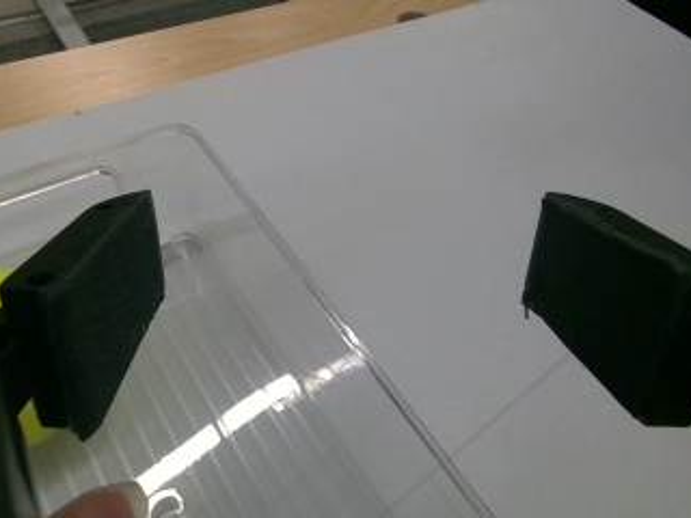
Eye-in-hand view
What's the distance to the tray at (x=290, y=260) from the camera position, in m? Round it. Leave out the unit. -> 0.25
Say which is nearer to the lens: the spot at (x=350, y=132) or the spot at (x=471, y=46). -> spot at (x=350, y=132)
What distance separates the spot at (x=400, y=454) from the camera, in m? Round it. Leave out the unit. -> 0.21
